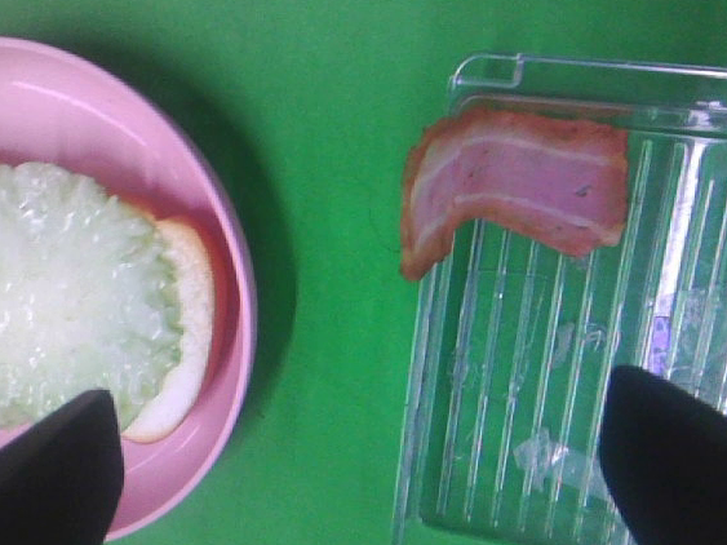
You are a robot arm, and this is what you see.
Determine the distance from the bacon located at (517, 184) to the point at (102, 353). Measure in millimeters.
175 millimetres.

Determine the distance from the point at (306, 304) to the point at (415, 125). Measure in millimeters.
86 millimetres.

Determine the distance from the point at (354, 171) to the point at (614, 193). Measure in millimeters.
98 millimetres.

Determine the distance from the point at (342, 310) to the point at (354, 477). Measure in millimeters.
76 millimetres.

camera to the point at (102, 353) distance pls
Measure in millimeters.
259 millimetres.

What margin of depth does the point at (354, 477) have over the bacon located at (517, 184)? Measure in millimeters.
49 millimetres.

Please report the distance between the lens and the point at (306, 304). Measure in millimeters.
273 millimetres.

